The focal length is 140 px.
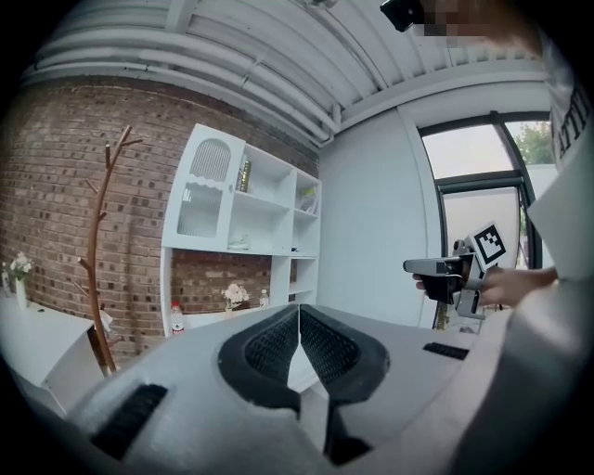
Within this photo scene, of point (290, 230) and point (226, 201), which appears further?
point (290, 230)

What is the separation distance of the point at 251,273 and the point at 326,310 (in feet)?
3.462

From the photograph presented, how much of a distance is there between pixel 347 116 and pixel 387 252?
1.551 m

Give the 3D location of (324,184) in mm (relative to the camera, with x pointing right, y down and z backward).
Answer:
(315, -623, -1559)

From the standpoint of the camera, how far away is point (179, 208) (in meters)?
0.510

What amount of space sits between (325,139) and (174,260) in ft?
5.802

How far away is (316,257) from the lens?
108.8 centimetres

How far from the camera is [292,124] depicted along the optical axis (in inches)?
47.52

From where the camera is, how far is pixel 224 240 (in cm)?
64.0

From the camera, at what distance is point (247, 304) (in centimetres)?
100.1

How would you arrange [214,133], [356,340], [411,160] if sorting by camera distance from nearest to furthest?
1. [356,340]
2. [214,133]
3. [411,160]

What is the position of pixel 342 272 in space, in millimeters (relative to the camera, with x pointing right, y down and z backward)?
(419, 322, -1235)

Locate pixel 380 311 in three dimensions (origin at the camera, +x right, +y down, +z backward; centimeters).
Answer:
(65.0, 58.2, -93.3)

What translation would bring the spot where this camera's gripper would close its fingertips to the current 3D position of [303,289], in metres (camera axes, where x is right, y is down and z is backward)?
(0.035, 0.342, -0.902)

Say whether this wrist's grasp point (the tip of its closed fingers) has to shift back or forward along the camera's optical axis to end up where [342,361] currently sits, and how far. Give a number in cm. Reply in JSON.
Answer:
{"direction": "back", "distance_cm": 5.0}

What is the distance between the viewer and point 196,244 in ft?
1.829

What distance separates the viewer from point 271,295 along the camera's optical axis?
1.033 m

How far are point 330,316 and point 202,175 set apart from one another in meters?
0.775

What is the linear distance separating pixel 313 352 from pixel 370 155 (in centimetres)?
156.5

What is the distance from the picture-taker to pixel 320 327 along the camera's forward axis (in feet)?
0.262

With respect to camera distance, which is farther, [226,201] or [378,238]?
[378,238]

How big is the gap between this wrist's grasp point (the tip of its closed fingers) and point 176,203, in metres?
0.701

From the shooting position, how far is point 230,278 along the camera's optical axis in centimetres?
94.6

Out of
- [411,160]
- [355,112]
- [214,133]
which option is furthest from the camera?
[355,112]

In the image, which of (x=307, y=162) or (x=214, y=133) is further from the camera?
(x=307, y=162)

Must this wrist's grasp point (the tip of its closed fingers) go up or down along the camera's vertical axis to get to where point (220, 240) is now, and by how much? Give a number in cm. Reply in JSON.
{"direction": "up", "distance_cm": 3.7}

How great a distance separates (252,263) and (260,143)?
3.601 ft
